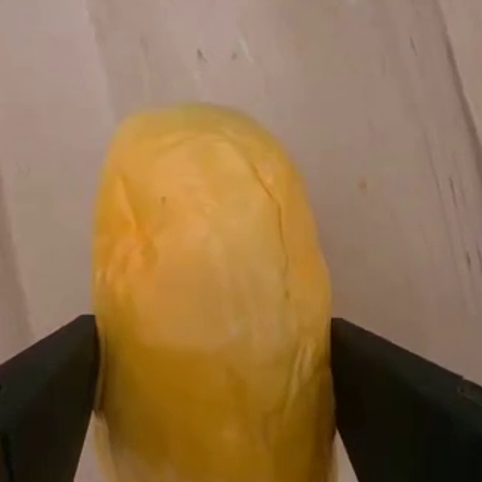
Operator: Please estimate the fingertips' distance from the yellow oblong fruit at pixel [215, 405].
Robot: 22 millimetres
